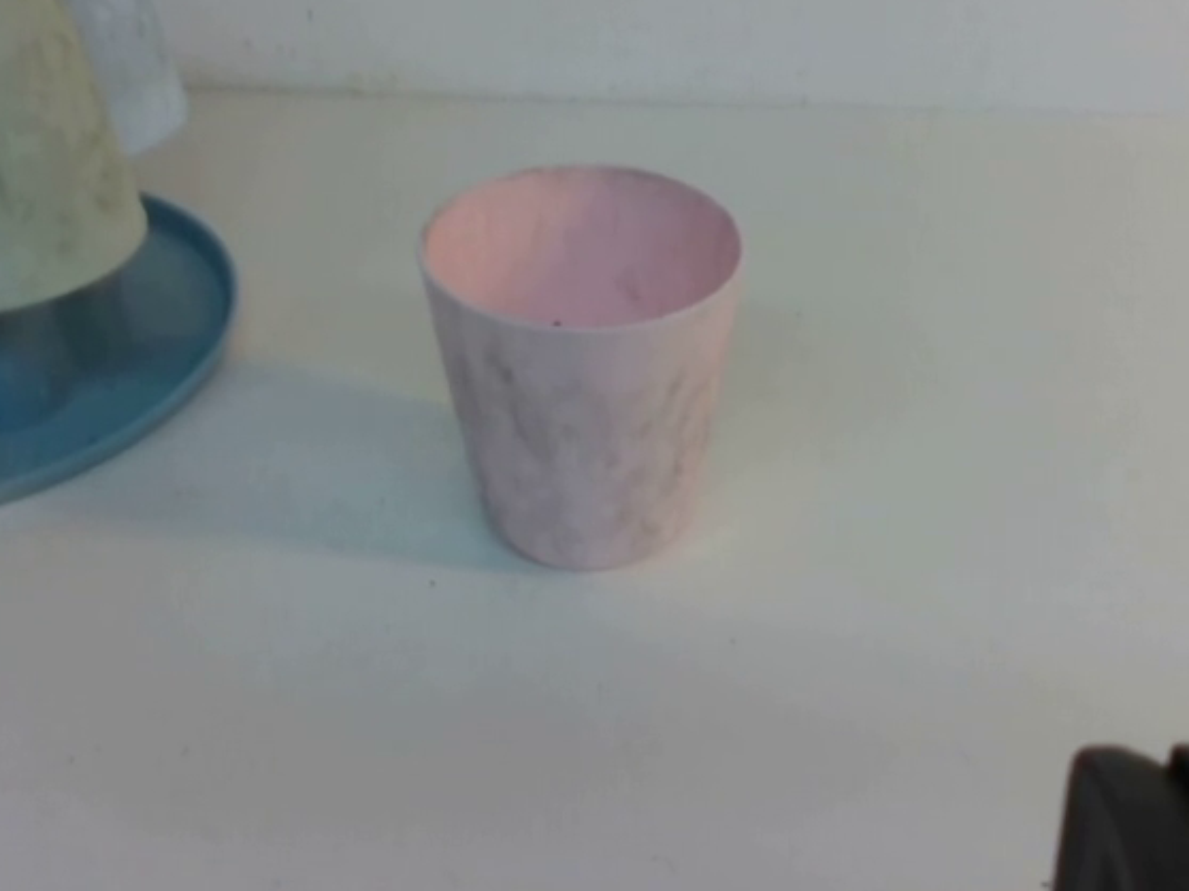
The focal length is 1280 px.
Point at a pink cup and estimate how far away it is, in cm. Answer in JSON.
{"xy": [584, 286], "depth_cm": 37.0}
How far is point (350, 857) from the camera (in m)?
0.285
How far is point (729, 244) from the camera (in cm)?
33.2
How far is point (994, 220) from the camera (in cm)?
51.9
